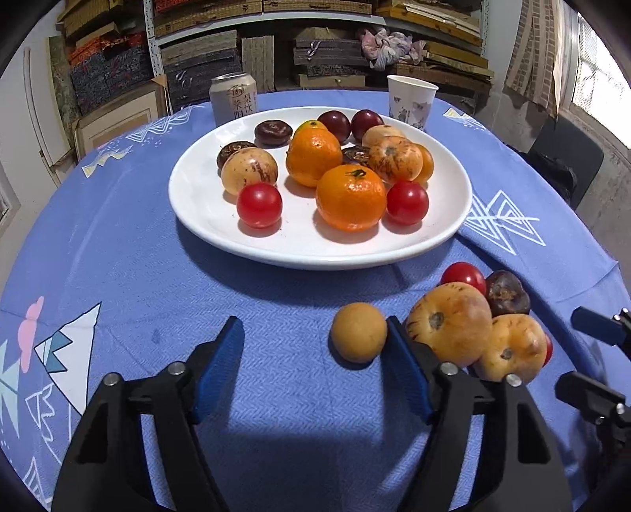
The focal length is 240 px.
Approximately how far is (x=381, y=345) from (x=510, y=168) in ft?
1.19

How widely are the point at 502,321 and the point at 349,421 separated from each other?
3.61 inches

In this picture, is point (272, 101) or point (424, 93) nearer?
point (424, 93)

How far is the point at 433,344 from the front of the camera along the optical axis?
3.70 inches

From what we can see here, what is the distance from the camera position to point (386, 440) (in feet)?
0.29

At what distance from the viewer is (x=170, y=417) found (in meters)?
0.05

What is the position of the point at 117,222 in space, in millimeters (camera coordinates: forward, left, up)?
(188, 198, 38)

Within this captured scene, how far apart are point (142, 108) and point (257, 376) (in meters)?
1.32

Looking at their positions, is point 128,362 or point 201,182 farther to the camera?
point 201,182

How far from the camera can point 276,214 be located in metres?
0.15

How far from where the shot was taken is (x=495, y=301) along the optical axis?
0.11 m

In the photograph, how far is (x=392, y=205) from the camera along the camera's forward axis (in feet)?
0.49

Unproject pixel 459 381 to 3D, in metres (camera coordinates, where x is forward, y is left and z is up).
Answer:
(0.062, -0.049, -0.041)

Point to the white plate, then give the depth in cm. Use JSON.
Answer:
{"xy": [197, 204], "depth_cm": 16.0}

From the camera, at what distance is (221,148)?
20.3 cm

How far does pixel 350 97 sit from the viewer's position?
394mm

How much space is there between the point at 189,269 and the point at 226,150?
11.8 centimetres

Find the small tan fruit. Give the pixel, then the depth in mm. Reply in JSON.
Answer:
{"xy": [358, 336], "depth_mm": 101}

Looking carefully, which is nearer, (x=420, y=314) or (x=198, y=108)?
(x=420, y=314)
